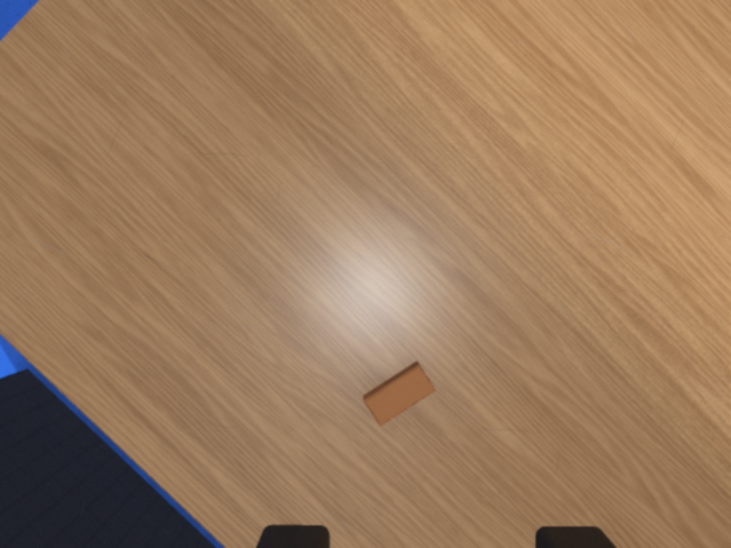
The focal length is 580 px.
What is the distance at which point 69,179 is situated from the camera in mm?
378

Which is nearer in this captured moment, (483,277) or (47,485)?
(483,277)

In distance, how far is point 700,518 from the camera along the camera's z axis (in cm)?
39.1

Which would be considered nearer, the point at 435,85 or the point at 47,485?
the point at 435,85

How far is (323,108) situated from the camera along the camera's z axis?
0.38m

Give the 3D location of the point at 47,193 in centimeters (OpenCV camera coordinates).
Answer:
(-20.8, -5.2, 37.8)

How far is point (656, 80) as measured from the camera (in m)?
0.38

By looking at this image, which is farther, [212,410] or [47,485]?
[47,485]

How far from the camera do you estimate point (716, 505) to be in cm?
39.1

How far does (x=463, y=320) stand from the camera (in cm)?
38.4

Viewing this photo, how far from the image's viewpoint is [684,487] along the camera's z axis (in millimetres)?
390

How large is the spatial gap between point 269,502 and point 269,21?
1.040ft

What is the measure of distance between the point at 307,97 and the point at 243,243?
0.340 feet

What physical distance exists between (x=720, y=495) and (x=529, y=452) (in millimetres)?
133

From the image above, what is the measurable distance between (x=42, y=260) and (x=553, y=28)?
1.202ft

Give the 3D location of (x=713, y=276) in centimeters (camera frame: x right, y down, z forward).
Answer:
(23.1, 0.2, 38.5)

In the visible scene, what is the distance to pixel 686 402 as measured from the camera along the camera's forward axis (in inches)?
15.27
